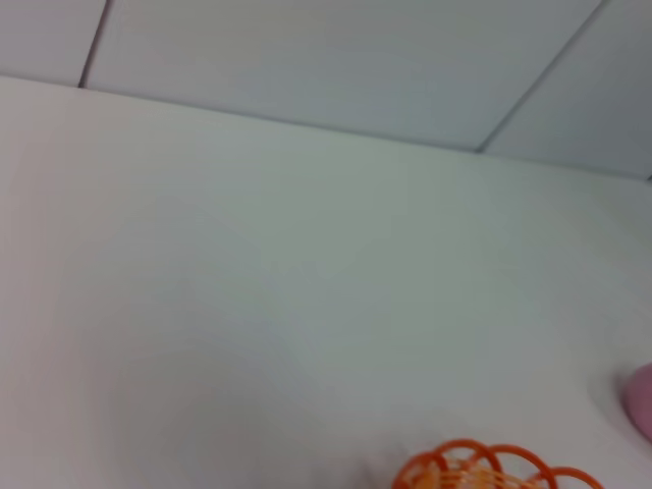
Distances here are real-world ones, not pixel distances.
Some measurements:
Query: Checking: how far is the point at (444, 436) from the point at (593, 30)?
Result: I get 38.6 cm.
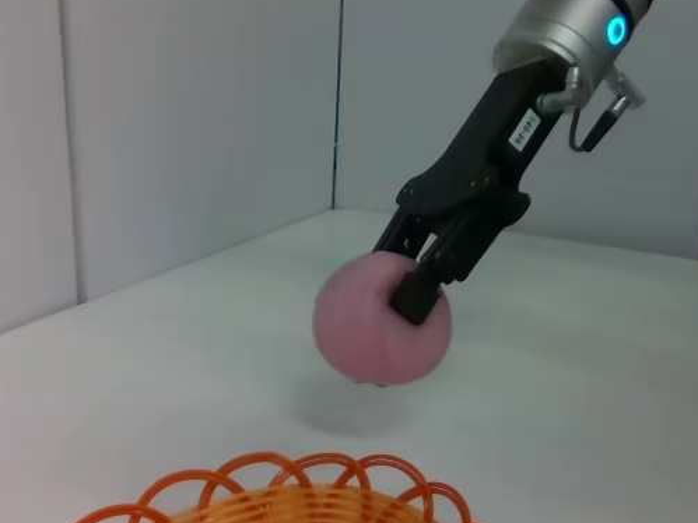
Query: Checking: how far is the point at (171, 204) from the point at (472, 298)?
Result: I get 24.9 cm.
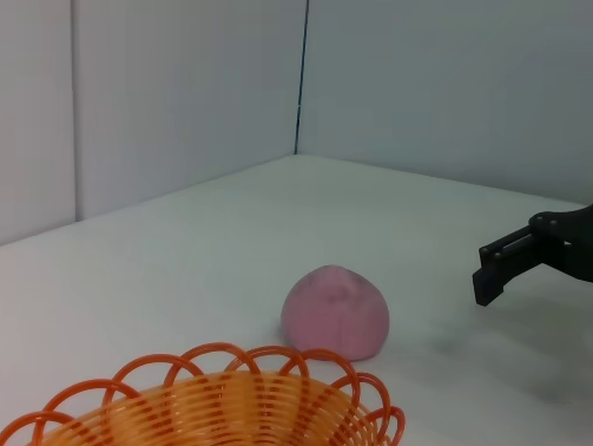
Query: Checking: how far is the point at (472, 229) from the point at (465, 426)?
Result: I get 33.6 cm.
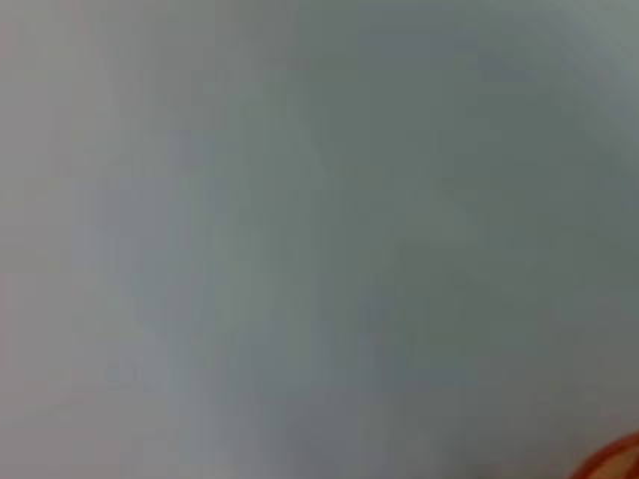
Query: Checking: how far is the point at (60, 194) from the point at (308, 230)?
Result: I get 6.5 cm.
